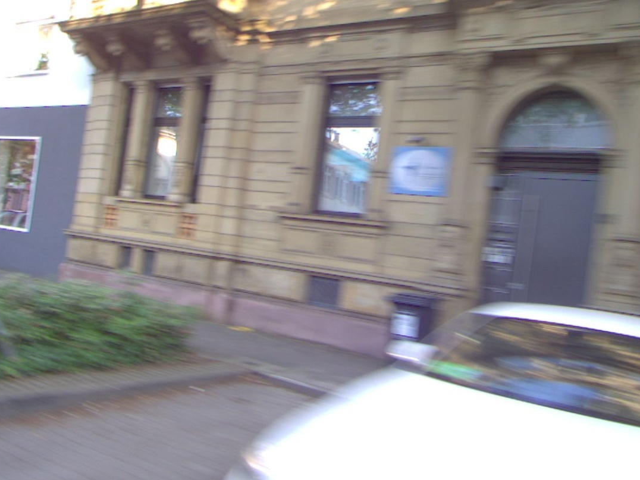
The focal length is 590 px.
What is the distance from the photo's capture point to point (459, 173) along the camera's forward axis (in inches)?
314

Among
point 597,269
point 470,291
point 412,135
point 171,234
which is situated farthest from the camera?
point 171,234

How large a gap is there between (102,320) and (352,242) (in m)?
4.13

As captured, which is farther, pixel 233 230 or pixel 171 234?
pixel 171 234

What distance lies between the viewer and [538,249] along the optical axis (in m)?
7.85

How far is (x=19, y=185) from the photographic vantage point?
1511cm

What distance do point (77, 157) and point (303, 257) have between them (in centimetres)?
660

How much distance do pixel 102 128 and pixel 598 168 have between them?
967 centimetres

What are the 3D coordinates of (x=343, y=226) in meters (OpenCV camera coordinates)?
(0.37, -0.20, 9.26)

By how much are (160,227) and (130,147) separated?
1891 millimetres

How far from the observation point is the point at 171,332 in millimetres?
6821

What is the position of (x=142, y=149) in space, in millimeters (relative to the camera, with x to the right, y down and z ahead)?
(-3576, -1749, 12121)

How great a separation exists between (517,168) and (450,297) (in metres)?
1.97

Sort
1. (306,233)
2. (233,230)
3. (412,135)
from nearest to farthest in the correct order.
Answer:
(412,135), (306,233), (233,230)

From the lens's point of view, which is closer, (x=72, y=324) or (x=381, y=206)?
(x=72, y=324)

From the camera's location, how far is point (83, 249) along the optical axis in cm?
1243

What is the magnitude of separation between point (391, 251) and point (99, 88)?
25.1 feet

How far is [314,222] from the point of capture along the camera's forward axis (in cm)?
957

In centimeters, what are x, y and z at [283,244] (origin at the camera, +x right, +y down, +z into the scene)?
(-61, 7, 990)

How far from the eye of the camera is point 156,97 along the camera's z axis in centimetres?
1235

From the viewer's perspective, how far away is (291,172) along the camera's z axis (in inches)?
394

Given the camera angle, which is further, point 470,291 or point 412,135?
point 412,135

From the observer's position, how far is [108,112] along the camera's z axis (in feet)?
41.0
